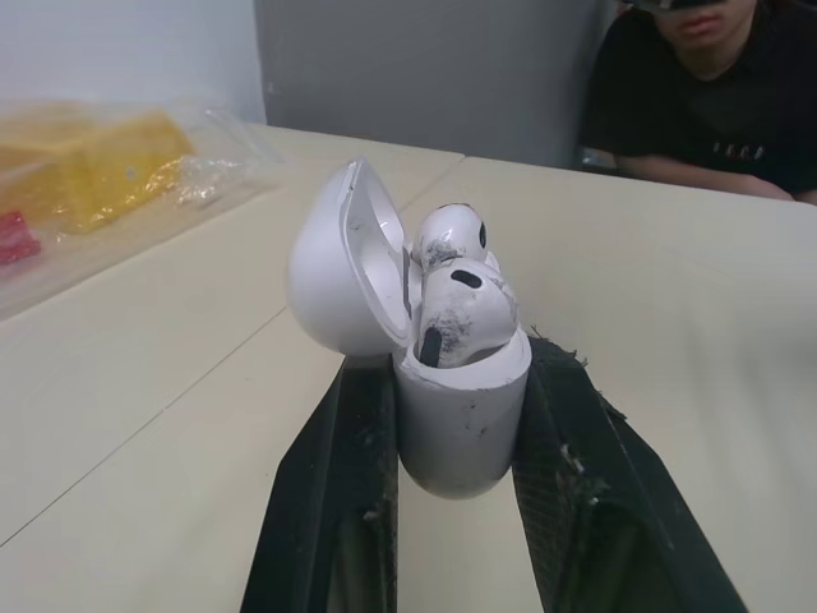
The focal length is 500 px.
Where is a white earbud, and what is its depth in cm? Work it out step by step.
Position in the image: (469, 319)
Endpoints: (466, 365), (474, 260)
Size in the image = √((474 - 466)² + (365 - 260)²) = 105 px
Physical size ≈ 1.5 cm
Depth = focal length × physical size / size in the image = 500 × 1.5 / 105 = 7.1 cm
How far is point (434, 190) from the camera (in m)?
0.520
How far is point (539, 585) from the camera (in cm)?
7.2
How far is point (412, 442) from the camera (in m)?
0.075
